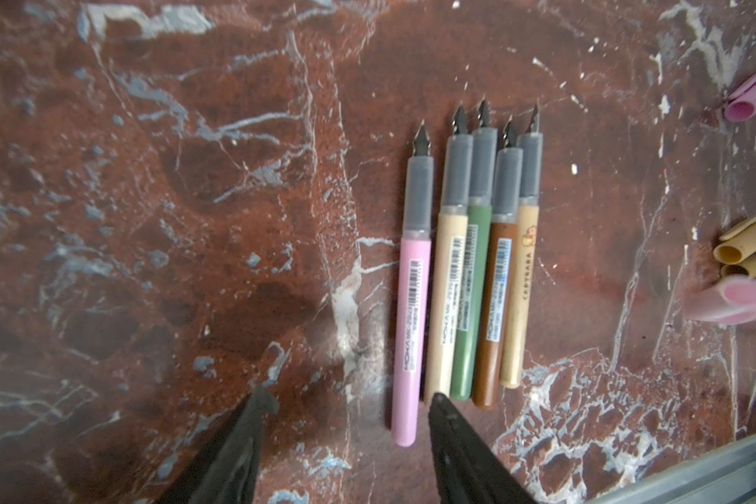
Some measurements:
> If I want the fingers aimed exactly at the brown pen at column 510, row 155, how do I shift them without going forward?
2.9 inches to the right and 2.6 inches up.
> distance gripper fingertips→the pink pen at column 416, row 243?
2.5 inches in a straight line.
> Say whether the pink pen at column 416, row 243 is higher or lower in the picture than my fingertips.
The pink pen at column 416, row 243 is higher in the picture.
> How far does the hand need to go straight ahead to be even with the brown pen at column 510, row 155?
Around 2.7 inches forward.
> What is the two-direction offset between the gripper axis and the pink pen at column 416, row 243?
The gripper should go 1.2 inches to the right and 1.5 inches up.
